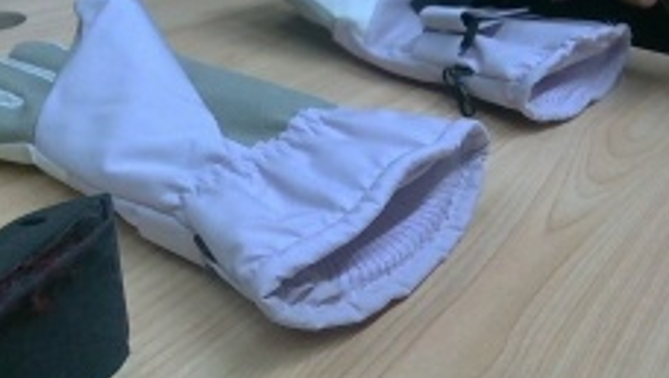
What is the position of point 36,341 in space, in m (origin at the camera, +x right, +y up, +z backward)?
(-0.032, -0.016, -0.070)

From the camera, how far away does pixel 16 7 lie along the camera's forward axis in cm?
46.6

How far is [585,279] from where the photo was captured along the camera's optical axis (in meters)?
0.21

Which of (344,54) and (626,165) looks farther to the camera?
(344,54)

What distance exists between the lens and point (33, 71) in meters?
0.29

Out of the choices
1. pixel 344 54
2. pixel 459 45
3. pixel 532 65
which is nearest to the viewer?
pixel 532 65

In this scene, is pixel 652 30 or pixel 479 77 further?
pixel 652 30

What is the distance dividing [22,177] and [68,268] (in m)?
0.21

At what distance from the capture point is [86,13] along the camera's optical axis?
269 mm

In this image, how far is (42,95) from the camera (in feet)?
0.87

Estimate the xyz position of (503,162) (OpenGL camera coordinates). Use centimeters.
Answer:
(7.4, 1.2, -27.5)

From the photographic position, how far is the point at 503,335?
0.18 meters

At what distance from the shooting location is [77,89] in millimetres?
240

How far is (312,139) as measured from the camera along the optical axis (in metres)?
0.21

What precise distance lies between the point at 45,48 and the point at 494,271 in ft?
0.80

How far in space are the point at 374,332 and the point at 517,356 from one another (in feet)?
0.14

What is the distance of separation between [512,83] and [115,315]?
0.814 feet

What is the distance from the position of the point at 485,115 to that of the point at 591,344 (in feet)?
0.52

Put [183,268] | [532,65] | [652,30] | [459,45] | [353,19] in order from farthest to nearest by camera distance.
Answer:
[652,30], [353,19], [459,45], [532,65], [183,268]

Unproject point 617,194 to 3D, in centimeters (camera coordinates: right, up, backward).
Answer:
(11.6, -0.2, -25.3)

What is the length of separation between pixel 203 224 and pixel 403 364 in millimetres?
68

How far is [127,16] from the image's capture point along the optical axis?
26.4 cm

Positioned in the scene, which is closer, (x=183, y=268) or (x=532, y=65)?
(x=183, y=268)
